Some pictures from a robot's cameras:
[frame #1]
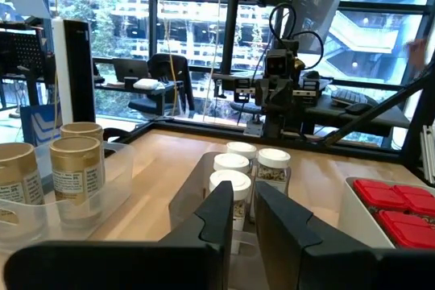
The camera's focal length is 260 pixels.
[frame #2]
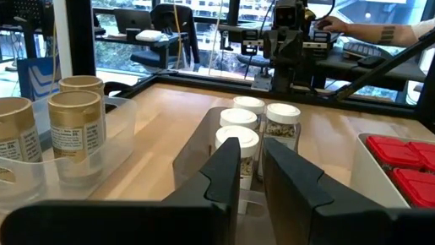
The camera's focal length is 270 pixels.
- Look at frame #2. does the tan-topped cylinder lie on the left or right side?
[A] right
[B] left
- [B]
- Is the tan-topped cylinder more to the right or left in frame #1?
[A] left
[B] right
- [A]
